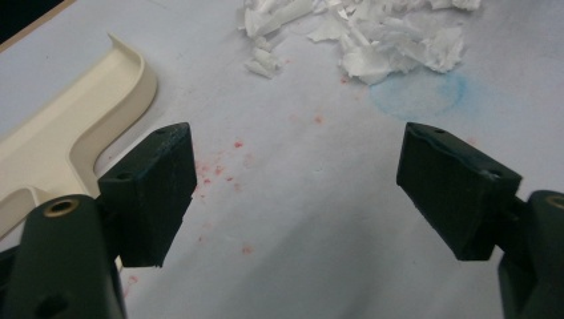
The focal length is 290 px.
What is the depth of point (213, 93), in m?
0.187
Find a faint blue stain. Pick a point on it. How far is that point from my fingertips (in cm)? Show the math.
Where the fingertips would meet: pixel (294, 147), depth ~ 10.8 cm
Faint blue stain: pixel (418, 95), depth ~ 14.5 cm
Forward = object depth - fingertip depth = 14.5 - 10.8 = 3.7 cm
Right of the fingertips ~ 6.4 cm
Down from the fingertips ~ -2.8 cm
Straight-line distance = sqrt(forward**2 + right**2 + down**2) = sqrt(3.7**2 + 6.4**2 + (-2.8)**2) = 7.9 cm
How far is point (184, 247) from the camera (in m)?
0.137
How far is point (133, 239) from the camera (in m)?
0.076
